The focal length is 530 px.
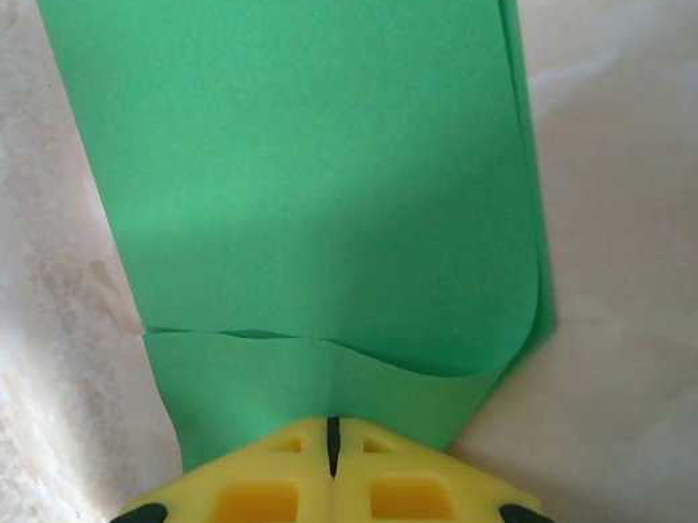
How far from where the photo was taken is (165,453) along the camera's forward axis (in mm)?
143

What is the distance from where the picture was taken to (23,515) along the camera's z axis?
0.26 metres

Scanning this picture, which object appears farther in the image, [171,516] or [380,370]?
[380,370]

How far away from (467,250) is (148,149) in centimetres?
7.3

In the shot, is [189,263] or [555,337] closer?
[555,337]

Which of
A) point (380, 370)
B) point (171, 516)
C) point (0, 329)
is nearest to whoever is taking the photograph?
point (171, 516)

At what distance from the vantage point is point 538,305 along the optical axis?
67 millimetres

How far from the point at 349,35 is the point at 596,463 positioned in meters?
0.07

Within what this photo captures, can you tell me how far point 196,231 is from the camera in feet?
0.35

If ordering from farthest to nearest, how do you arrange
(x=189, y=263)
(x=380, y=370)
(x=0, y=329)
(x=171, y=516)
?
1. (x=0, y=329)
2. (x=189, y=263)
3. (x=380, y=370)
4. (x=171, y=516)

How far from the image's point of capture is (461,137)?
6.6 centimetres

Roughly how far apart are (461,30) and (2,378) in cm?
23.9

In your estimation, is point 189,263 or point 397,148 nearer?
point 397,148

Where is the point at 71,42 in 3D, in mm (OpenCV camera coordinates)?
(-63, -50, 116)

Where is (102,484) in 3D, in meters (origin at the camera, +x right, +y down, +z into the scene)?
(-0.084, 0.077, 0.179)

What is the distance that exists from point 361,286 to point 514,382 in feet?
0.09

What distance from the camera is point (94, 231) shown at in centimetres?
13.4

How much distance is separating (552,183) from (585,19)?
1.8cm

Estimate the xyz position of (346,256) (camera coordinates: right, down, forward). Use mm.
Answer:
(0, -1, 83)

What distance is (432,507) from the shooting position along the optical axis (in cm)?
7.4

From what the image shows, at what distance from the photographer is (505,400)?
74 mm

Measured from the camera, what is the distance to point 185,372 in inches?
4.85
